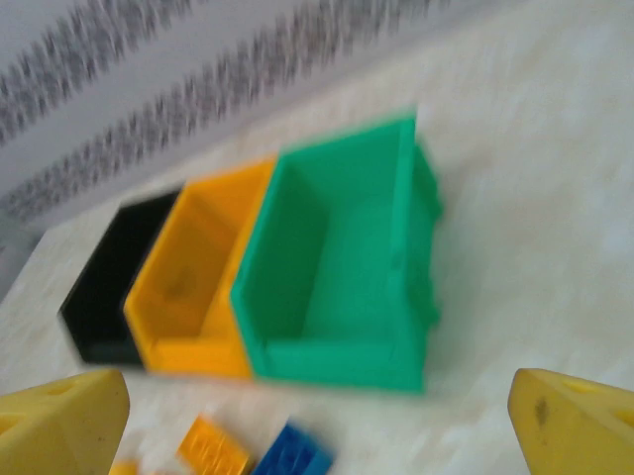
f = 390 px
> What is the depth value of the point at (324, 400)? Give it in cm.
Around 27.4 centimeters
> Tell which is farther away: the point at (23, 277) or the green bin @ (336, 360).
The point at (23, 277)
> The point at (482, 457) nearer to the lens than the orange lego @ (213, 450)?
Yep
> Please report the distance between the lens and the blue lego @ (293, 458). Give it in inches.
Around 9.4 inches
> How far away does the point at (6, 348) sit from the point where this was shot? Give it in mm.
Around 601 millimeters
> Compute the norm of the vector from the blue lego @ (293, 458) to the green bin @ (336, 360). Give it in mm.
Around 67 millimeters
